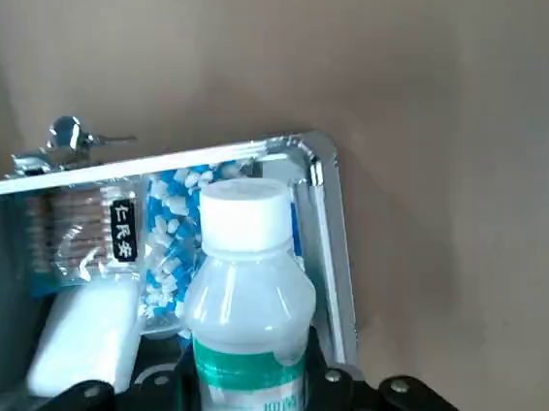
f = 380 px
- Would you say the disinfectant at (x=249, y=306) sits under 200 millimetres away from the camera? Answer yes or no.
- Yes
- What's the camera depth reading for the spot at pixel (x=425, y=98)? I need it in millimetres. Roughly is fine. Spell it out.
- Two hundred thirty-six millimetres
- Taking depth into account, what's the distance between the disinfectant at (x=249, y=306) and the spot at pixel (x=149, y=217)? I need it in millimetres. Roughly is fine. Spell it out.
- One hundred fifty-four millimetres
- What depth would a depth sensor at the camera report for the spot at pixel (x=149, y=217)? I need it in millimetres. Roughly is fine. Spell it out.
- Two hundred forty-one millimetres
- Of the spot at pixel (x=289, y=192) and the spot at pixel (x=454, y=290), which has the smaller depth?
- The spot at pixel (x=289, y=192)
